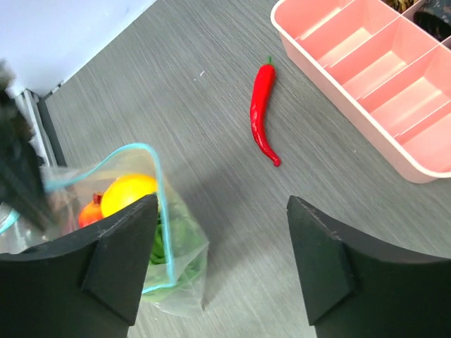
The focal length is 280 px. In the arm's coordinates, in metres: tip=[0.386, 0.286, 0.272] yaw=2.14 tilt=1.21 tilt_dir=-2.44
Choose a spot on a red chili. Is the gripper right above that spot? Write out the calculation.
Red chili: at (265, 79)
Going straight down, the gripper lands at: (284, 236)
Gap right in the picture ≈ -0.012 m
Gap up in the picture ≈ 0.231 m
Picture right, in the arm's axes = (cos(yaw), sin(yaw)) = (cos(2.14), sin(2.14)) = (-0.539, 0.842)
Picture up, in the arm's axes = (-sin(yaw), cos(yaw)) = (-0.842, -0.539)
Move = gap right × picture right + gap up × picture up = -0.012 × (-0.539, 0.842) + 0.231 × (-0.842, -0.539) = (-0.188, -0.135) m
Goal = tip + move = (0.386, 0.286) + (-0.188, -0.135) = (0.198, 0.151) m
Distance to move = √((-0.188)² + (-0.135)²) = 0.231 m
Lined up (within 0.02 m)? 0.231 ≥ 0.02, so no
